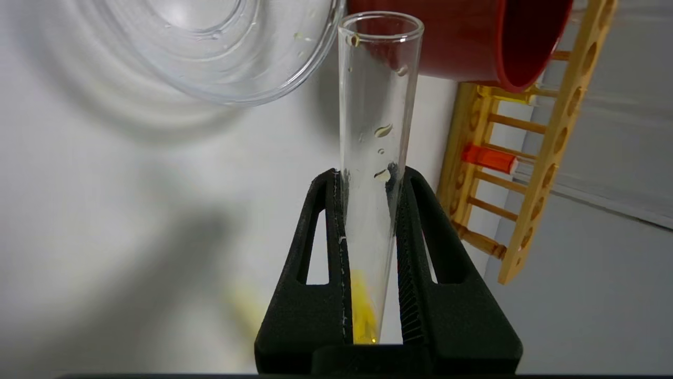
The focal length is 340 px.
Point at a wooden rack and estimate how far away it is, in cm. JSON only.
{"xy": [477, 99], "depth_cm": 30.0}
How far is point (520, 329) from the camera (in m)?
0.54
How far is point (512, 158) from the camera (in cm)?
29.1
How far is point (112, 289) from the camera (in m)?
0.15
